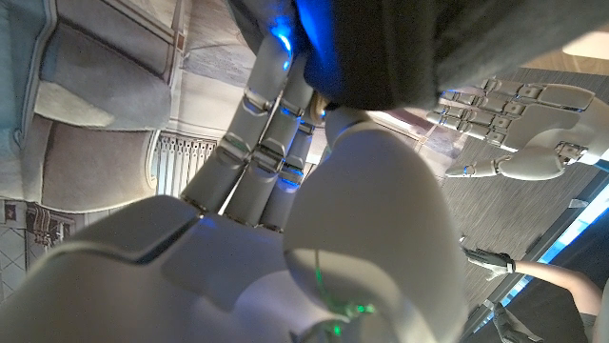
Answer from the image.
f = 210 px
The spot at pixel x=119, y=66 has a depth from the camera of 0.340 meters.
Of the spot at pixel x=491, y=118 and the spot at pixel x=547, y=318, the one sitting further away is the spot at pixel x=547, y=318.
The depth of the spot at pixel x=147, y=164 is 0.403 meters.
